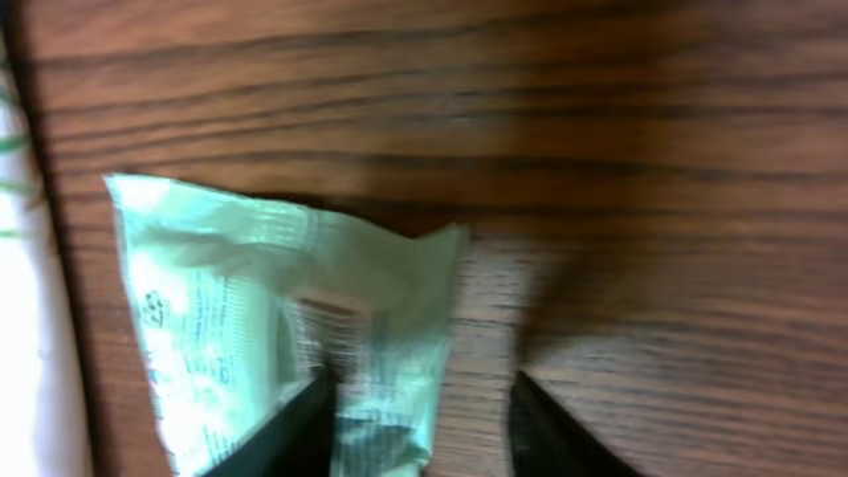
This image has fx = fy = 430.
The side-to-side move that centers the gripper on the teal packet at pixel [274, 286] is 3.2 cm left.
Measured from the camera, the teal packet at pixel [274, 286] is 9.6 cm away.
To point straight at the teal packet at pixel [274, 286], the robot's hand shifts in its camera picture up.
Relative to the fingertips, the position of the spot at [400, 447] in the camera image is lower.
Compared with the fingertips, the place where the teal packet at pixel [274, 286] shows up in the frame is higher.
